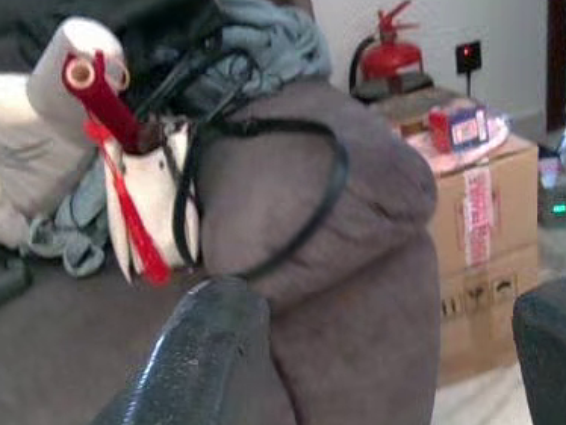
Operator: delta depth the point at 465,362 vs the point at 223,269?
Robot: Approximately 39.3 centimetres
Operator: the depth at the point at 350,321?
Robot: Approximately 73.1 centimetres
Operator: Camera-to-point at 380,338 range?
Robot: Approximately 75.3 centimetres
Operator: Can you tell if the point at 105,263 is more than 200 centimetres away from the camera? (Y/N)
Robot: N
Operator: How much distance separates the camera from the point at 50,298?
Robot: Approximately 81.1 centimetres
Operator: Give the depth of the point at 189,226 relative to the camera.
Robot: Approximately 77.6 centimetres
